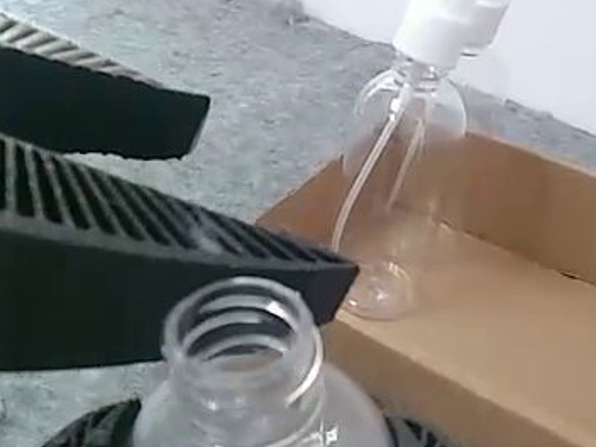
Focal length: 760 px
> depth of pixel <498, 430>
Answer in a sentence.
The z-distance from the camera to pixel <498, 430> is 22.4 centimetres.
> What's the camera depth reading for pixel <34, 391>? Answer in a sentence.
Pixel <34, 391> appears at a camera distance of 27.6 centimetres.
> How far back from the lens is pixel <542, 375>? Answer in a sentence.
Pixel <542, 375> sits 30.6 centimetres from the camera.
